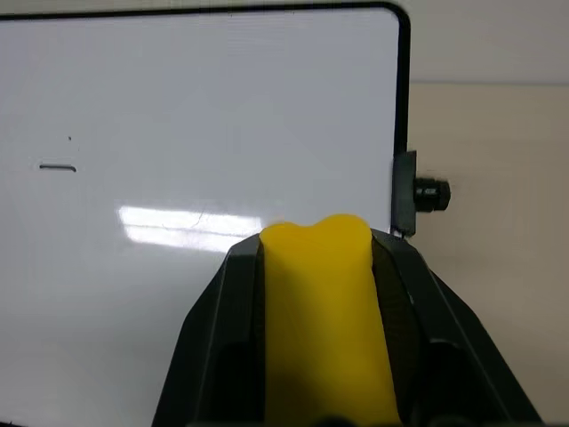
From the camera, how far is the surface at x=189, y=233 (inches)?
The depth is 5.7 in.

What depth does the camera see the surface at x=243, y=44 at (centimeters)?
Around 16.6 cm.

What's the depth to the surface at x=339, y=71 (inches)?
The surface at x=339, y=71 sits about 6.1 in away.

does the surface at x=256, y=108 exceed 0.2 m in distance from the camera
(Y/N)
N

